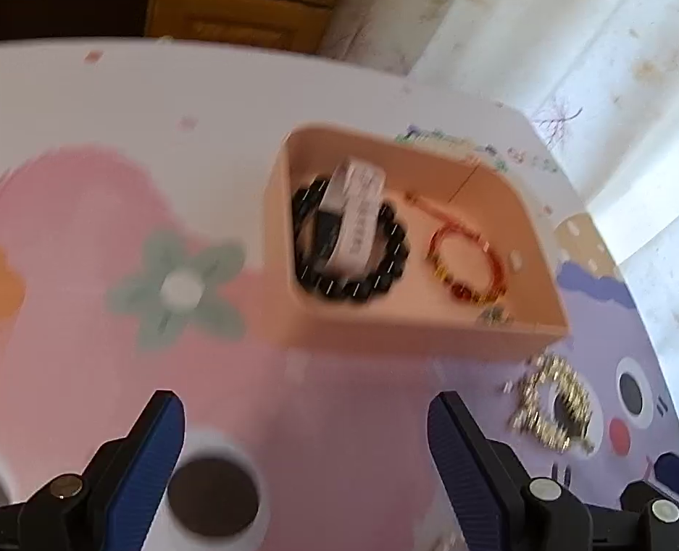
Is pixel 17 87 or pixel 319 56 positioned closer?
pixel 17 87

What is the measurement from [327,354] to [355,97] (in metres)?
0.247

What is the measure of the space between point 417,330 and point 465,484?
0.131 meters

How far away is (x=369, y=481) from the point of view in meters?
0.203

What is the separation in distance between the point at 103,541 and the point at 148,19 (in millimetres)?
840

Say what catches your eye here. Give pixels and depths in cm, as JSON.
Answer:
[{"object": "cartoon-printed tabletop", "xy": [49, 200], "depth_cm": 21.1}]

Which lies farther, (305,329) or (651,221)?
(651,221)

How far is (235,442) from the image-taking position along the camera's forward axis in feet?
0.621

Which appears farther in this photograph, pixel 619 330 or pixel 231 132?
pixel 619 330

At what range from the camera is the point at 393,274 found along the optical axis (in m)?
0.264

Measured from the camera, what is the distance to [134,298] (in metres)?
0.205

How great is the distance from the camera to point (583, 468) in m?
0.260

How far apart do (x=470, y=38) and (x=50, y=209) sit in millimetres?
503

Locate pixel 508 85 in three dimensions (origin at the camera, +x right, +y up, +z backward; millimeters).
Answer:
(228, 251, -527)

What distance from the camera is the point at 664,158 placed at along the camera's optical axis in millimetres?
356

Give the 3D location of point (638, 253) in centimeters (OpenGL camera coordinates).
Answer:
(31.7, 2.5, -39.5)

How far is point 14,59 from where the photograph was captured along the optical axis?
252mm

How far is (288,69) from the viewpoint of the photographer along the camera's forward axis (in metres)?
0.361
